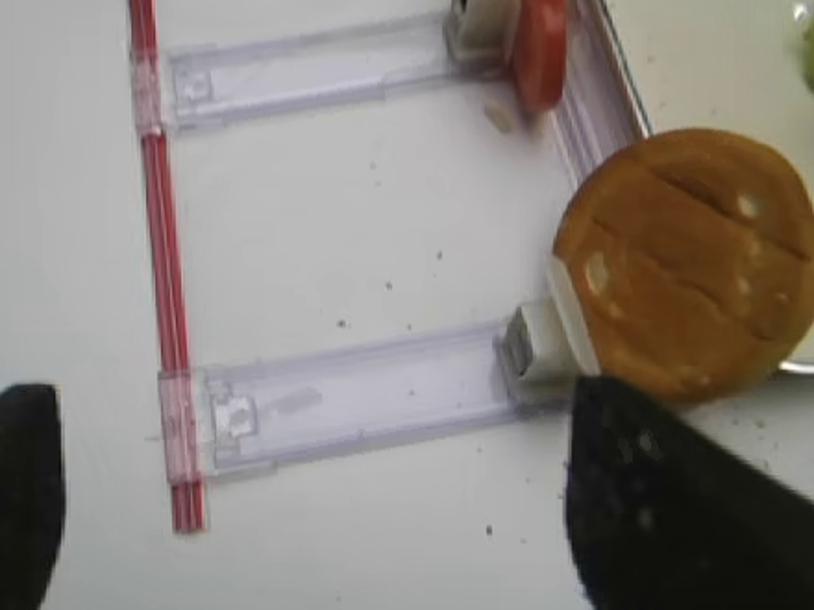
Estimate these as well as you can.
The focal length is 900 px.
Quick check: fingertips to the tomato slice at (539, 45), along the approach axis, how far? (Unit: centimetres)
21.6 cm.

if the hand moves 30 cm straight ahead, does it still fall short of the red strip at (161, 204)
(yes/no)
No.

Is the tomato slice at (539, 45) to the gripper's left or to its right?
Right.

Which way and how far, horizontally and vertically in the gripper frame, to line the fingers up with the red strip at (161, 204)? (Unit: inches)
Left: 2.2 in, then down: 1.9 in.

